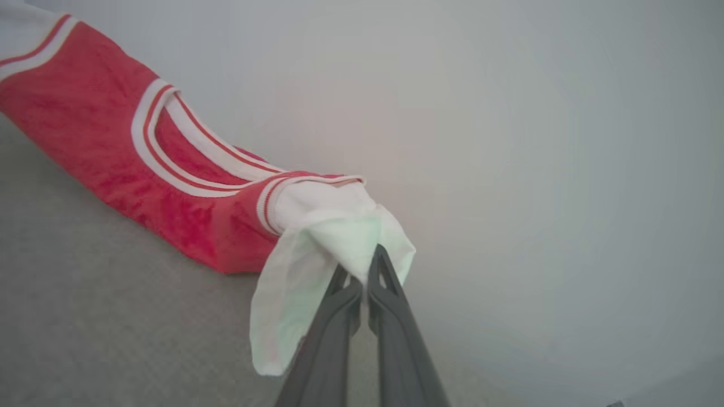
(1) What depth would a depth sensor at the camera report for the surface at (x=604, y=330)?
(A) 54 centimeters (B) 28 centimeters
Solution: B
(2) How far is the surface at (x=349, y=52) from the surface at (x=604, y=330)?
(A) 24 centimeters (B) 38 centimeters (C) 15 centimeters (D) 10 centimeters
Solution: B
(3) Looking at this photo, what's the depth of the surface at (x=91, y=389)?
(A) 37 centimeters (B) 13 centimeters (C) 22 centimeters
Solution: B
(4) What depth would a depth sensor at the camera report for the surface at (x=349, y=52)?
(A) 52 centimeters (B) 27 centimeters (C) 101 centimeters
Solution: B
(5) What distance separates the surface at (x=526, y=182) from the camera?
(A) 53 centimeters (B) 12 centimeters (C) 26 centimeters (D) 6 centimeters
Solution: C
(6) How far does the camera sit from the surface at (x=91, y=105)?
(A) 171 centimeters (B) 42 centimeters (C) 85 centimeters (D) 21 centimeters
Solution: D
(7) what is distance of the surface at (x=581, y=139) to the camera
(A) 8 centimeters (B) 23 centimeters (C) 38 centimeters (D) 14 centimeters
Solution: B
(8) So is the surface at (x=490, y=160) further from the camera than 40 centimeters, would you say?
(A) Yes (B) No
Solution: B
